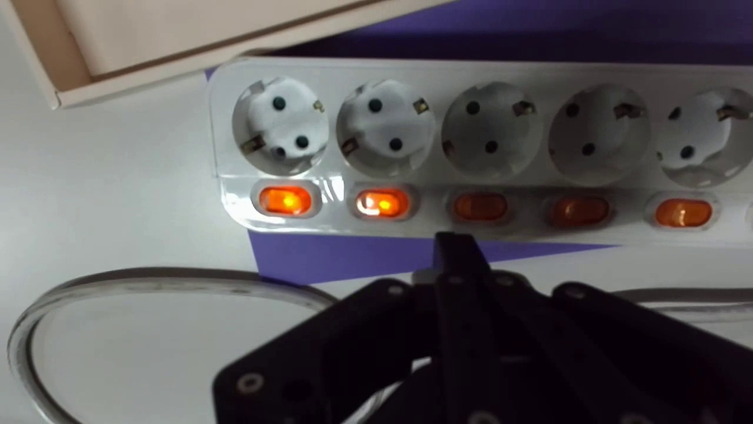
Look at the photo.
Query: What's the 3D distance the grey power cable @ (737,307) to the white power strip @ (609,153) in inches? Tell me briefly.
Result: approx 5 in
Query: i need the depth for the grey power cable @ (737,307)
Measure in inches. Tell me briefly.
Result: Roughly 9 in from the viewpoint.
